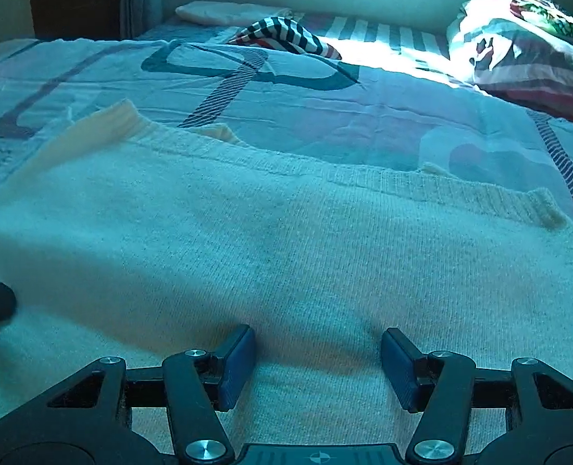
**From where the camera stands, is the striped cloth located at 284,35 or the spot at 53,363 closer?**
The spot at 53,363, I think.

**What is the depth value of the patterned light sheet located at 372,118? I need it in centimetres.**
The patterned light sheet located at 372,118 sits about 32.4 centimetres away.

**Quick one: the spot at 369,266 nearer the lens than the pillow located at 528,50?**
Yep

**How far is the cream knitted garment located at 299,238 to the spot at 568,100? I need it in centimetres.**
128.2 centimetres

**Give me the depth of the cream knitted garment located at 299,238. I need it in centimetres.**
Somewhere near 19.5 centimetres.

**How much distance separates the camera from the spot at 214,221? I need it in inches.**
Estimated at 8.0 inches.

